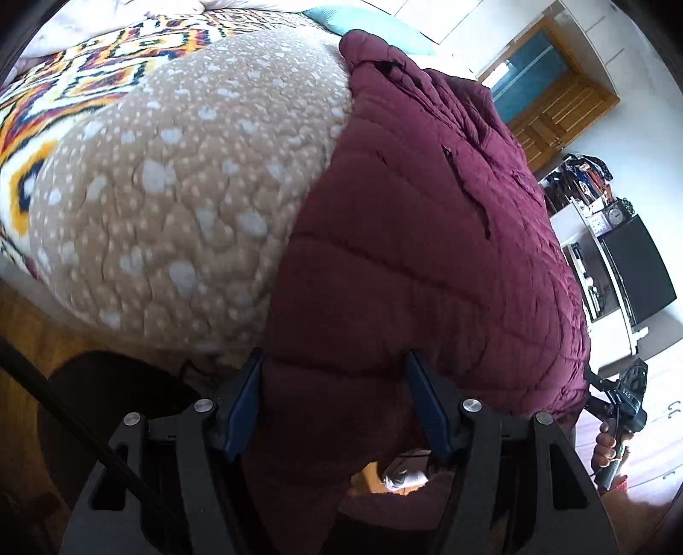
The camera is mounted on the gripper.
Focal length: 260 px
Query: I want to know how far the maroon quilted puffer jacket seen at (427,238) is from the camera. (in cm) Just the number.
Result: 12.4
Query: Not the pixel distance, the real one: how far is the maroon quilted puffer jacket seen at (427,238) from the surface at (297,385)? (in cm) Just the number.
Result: 9.0
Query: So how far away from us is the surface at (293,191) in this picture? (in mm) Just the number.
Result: 121
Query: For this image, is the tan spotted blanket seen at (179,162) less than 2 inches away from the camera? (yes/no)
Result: No
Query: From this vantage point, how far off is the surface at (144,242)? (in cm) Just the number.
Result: 8.5
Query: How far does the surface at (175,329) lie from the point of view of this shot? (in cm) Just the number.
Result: 9.8
